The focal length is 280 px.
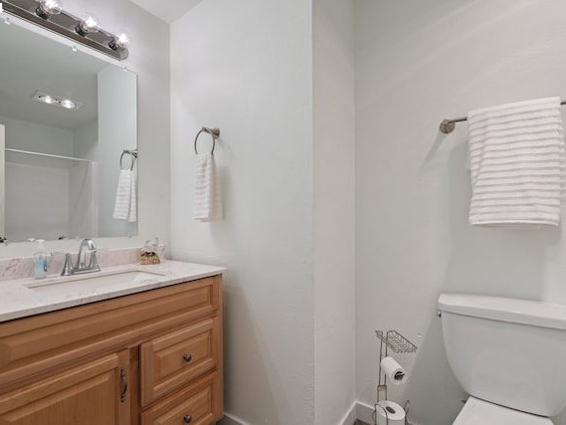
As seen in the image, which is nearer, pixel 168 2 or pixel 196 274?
pixel 196 274

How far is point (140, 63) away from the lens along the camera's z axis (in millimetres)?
1708

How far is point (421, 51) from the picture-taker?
4.76 ft

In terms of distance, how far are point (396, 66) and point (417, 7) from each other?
30cm

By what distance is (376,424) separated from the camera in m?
1.26

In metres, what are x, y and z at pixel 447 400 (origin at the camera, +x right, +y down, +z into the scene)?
(0.79, 0.91, 1.36)

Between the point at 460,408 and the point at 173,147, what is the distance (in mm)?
2140

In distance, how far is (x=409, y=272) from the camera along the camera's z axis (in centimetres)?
147

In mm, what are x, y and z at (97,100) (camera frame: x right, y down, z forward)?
(-1034, -627, 1520)

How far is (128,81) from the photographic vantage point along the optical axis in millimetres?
1642

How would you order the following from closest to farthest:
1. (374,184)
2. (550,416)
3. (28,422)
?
(28,422) → (550,416) → (374,184)

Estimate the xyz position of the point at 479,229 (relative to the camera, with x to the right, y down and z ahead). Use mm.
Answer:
(912, 79, 1307)

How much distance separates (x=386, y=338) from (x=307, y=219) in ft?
2.61

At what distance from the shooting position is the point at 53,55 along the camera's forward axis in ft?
4.44

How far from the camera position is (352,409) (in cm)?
154

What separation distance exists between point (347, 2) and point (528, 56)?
928 mm

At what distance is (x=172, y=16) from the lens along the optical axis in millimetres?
1801

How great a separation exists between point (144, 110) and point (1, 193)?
0.86 metres

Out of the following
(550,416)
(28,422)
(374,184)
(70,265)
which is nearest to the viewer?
(28,422)

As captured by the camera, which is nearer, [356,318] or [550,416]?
[550,416]

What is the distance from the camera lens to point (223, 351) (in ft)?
4.95

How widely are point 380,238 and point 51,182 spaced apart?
5.68 ft

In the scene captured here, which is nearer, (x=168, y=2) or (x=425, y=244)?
(x=425, y=244)
